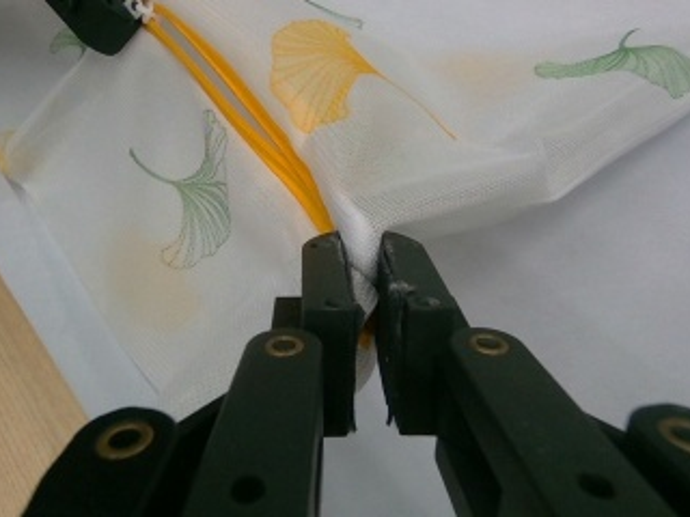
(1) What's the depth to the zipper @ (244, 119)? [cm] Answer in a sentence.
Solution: Along the camera's viewing axis, the zipper @ (244, 119) is 16.4 centimeters out.
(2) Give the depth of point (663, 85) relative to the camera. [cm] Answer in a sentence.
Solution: In camera coordinates, point (663, 85) has a depth of 18.3 centimeters.
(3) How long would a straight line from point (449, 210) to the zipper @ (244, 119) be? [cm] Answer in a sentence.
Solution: The vector from point (449, 210) to the zipper @ (244, 119) has a length of 8.3 centimeters.
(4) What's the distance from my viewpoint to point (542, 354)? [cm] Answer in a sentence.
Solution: Measured from the camera, point (542, 354) is 15.2 centimeters away.
